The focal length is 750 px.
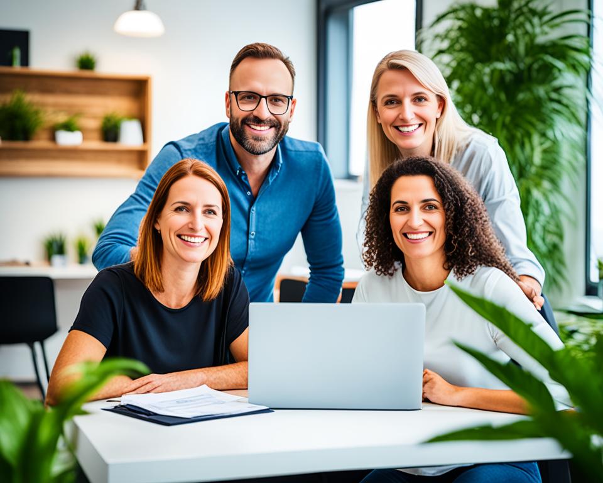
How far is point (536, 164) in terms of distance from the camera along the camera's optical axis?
3590 mm

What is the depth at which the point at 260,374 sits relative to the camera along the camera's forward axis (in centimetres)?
157

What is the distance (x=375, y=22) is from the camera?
520 cm

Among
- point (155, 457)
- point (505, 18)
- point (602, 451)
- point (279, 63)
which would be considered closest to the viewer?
point (602, 451)

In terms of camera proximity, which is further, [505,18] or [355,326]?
[505,18]

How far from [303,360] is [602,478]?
2.85ft

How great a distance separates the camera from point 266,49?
2379 millimetres

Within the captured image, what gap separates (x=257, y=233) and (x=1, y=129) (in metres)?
3.22

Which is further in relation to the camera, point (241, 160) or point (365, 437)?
point (241, 160)

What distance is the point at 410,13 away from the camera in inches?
191

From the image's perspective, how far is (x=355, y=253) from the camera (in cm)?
516

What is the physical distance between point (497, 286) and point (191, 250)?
0.77 meters

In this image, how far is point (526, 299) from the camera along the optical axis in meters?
1.77

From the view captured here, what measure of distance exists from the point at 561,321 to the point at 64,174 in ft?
11.2

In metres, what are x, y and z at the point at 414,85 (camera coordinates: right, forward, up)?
(0.35, 2.30, 0.48)

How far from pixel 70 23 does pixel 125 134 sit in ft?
2.81

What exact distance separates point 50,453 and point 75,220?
477 cm

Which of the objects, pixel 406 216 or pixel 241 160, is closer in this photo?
pixel 406 216

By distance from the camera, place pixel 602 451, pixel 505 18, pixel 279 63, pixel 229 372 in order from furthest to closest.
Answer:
pixel 505 18 → pixel 279 63 → pixel 229 372 → pixel 602 451

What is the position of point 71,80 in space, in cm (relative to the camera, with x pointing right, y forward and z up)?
(-160, 522, 112)

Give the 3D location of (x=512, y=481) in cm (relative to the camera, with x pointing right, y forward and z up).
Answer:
(44, 157, -50)

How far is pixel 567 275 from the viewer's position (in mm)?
3865

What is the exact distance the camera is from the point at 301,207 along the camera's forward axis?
261cm
